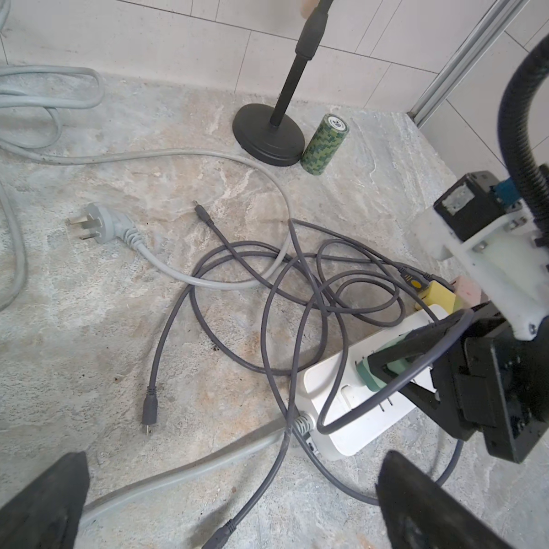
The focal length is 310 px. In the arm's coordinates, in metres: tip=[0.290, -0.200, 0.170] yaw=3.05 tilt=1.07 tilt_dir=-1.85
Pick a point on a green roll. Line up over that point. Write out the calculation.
Green roll: pixel (331, 132)
Where the gripper would land: (165, 483)
Gap right in the image ~ 0.168 m
Gap up in the image ~ 0.371 m
Image right, in the arm's axes = (cos(yaw), sin(yaw)) = (cos(3.05), sin(3.05)) = (-0.996, 0.091)
Image up, in the arm's axes = (-sin(yaw), cos(yaw)) = (-0.091, -0.996)
Move = gap right * image right + gap up * image up = 0.168 * (-0.996, 0.091) + 0.371 * (-0.091, -0.996) = (-0.201, -0.354) m
Target = tip + move = (0.290, -0.200) + (-0.201, -0.354) = (0.089, -0.554) m
Length of the move = sqrt((-0.201)**2 + (-0.354)**2) = 0.407 m
Already lined up (within 0.02 m)? 0.407 >= 0.02, so no
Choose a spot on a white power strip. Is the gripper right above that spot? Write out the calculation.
White power strip: pixel (337, 444)
Where the gripper would land: (165, 483)
Gap right in the image ~ 0.129 m
Gap up in the image ~ 0.024 m
Image right, in the arm's axes = (cos(yaw), sin(yaw)) = (cos(3.05), sin(3.05)) = (-0.996, 0.091)
Image up, in the arm's axes = (-sin(yaw), cos(yaw)) = (-0.091, -0.996)
Move = gap right * image right + gap up * image up = 0.129 * (-0.996, 0.091) + 0.024 * (-0.091, -0.996) = (-0.131, -0.012) m
Target = tip + move = (0.290, -0.200) + (-0.131, -0.012) = (0.159, -0.212) m
Length of the move = sqrt((-0.131)**2 + (-0.012)**2) = 0.132 m
Lined up (within 0.02 m)? 0.132 >= 0.02, so no
